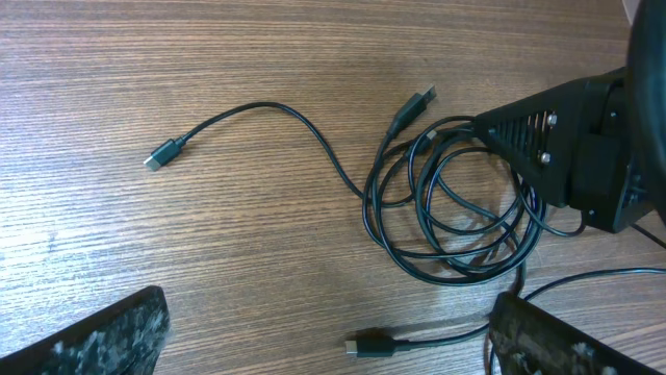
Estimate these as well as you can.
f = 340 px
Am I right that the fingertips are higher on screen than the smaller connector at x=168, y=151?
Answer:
Nope.
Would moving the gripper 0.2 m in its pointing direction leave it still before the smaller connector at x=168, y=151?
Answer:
Nope.
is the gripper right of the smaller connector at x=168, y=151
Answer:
Yep.
